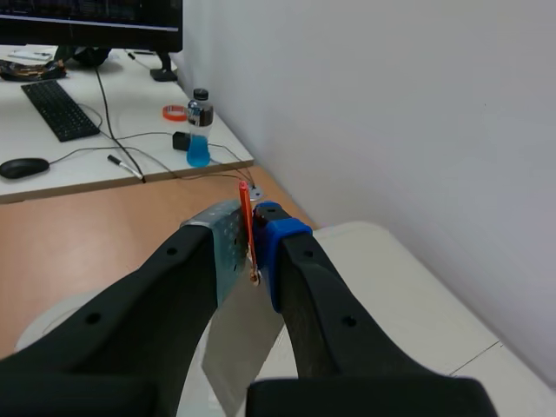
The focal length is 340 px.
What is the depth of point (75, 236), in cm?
74.4
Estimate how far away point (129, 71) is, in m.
1.442
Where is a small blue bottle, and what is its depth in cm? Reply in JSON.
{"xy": [200, 108], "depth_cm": 90.0}
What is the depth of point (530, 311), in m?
0.498
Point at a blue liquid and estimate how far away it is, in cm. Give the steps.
Pixel: (197, 154)
Opposite edges: (198, 135), (198, 167)
Span in pixels = 167 − 135 = 32 px
True span ≈ 9.2 cm
Depth = focal length × true span / span in pixels = 340 × 9.2 / 32 = 97.7 cm
